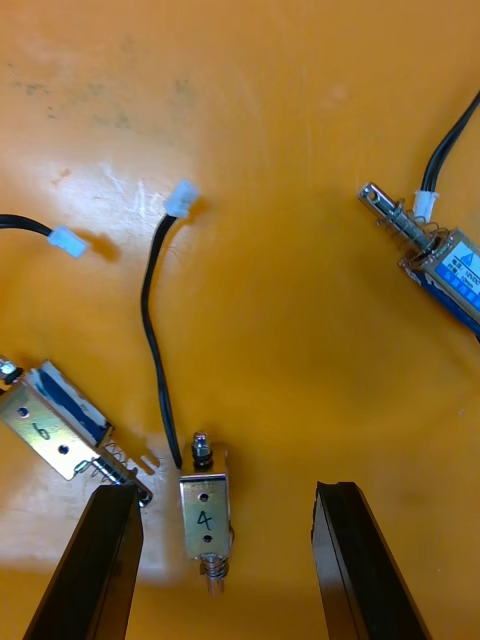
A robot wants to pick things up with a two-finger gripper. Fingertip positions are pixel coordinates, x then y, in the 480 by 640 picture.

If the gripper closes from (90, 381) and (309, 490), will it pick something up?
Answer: No

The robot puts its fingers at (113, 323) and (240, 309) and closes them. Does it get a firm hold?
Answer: No

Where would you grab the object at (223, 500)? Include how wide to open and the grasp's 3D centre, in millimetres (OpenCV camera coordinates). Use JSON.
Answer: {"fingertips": [[140, 475], [262, 451]], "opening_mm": 39, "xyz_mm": [-9, 48, 122]}

